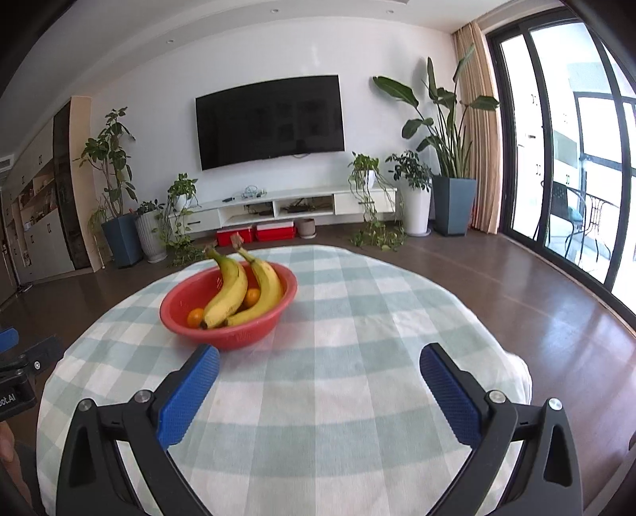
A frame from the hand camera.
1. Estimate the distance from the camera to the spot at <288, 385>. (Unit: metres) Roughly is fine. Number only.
0.2
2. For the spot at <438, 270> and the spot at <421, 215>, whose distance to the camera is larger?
spot at <421, 215>
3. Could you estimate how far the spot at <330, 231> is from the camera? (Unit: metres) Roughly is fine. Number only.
2.3
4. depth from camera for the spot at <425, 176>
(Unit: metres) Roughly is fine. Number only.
1.8
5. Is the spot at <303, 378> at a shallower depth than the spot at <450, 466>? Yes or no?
No
